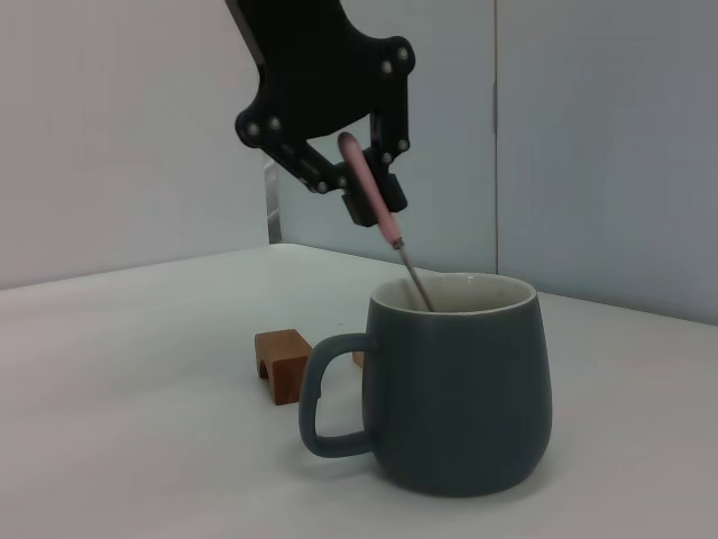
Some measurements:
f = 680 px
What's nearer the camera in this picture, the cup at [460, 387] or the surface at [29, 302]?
cup at [460, 387]
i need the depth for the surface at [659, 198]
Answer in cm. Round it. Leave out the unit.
56
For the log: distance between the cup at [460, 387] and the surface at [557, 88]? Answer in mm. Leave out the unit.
407
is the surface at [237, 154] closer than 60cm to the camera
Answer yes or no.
no
